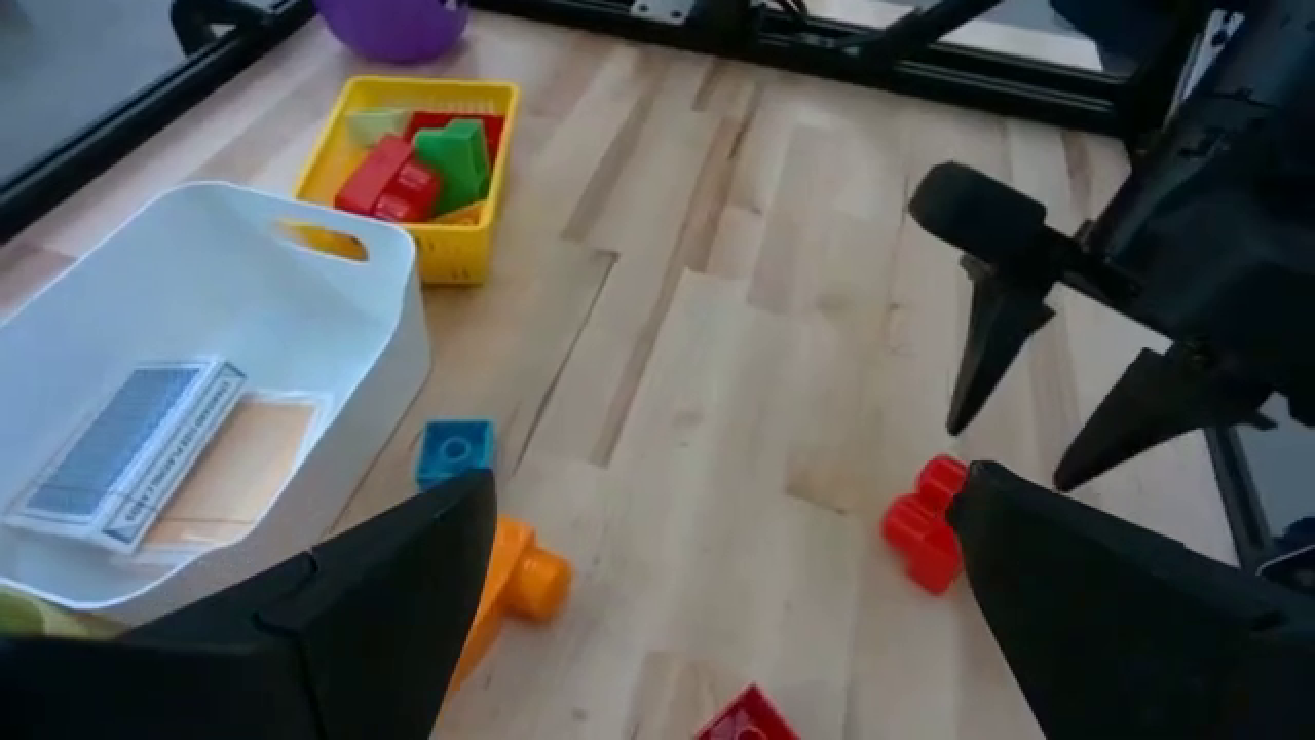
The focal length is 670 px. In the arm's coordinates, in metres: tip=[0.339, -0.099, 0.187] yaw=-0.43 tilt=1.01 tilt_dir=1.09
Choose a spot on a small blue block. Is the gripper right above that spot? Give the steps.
Small blue block: at (459, 445)
Where the gripper would land: (650, 725)
Offset right in the picture ≈ -0.094 m
Offset up in the picture ≈ 0.117 m
Picture right, in the arm's axes = (cos(yaw), sin(yaw)) = (cos(-0.43), sin(-0.43)) = (0.909, -0.417)
Picture up, in the arm's axes = (-sin(yaw), cos(yaw)) = (0.417, 0.909)
Move = offset right × picture right + offset up × picture up = -0.094 × (0.909, -0.417) + 0.117 × (0.417, 0.909) = (-0.037, 0.146) m
Target = tip + move = (0.339, -0.099) + (-0.037, 0.146) = (0.302, 0.047) m
Length of the move = √((-0.037)² + 0.146²) = 0.151 m
Lined up (within 0.02 m)? 0.151 ≥ 0.02, so no
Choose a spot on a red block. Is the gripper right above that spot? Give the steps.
Red block: at (915, 527)
Where the gripper would land: (650, 725)
Offset right in the picture ≈ 0.119 m
Offset up in the picture ≈ 0.079 m
Picture right, in the arm's axes = (cos(yaw), sin(yaw)) = (cos(-0.43), sin(-0.43)) = (0.909, -0.417)
Picture up, in the arm's axes = (-sin(yaw), cos(yaw)) = (0.417, 0.909)
Move = offset right × picture right + offset up × picture up = 0.119 × (0.909, -0.417) + 0.079 × (0.417, 0.909) = (0.141, 0.022) m
Target = tip + move = (0.339, -0.099) + (0.141, 0.022) = (0.480, -0.077) m
Length of the move = √(0.141² + 0.022²) = 0.143 m
Lined up (within 0.02 m)? 0.143 ≥ 0.02, so no
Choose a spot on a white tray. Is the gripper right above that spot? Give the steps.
White tray: at (194, 286)
Where the gripper would land: (650, 725)
Offset right in the picture ≈ -0.248 m
Offset up in the picture ≈ 0.200 m
Picture right, in the arm's axes = (cos(yaw), sin(yaw)) = (cos(-0.43), sin(-0.43)) = (0.909, -0.417)
Picture up, in the arm's axes = (-sin(yaw), cos(yaw)) = (0.417, 0.909)
Move = offset right × picture right + offset up × picture up = -0.248 × (0.909, -0.417) + 0.200 × (0.417, 0.909) = (-0.142, 0.285) m
Target = tip + move = (0.339, -0.099) + (-0.142, 0.285) = (0.197, 0.186) m
Length of the move = √((-0.142)² + 0.285²) = 0.318 m
Lined up (within 0.02 m)? 0.318 ≥ 0.02, so no
